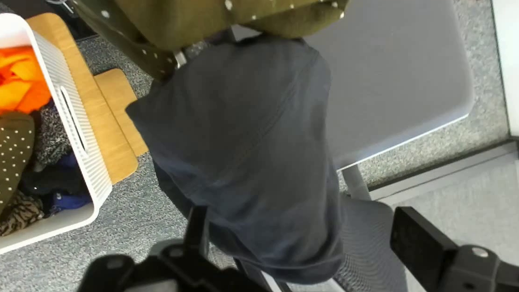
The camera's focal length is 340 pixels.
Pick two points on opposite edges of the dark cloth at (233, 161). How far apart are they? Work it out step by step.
Actual size ≈ 13.0 cm
Opposite edges: (224, 42), (241, 258)
Size in pixels = √((241 - 224)² + (258 - 42)²) = 217 px
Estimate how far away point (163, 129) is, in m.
0.171
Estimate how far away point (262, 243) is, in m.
0.199
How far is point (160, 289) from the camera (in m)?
0.112
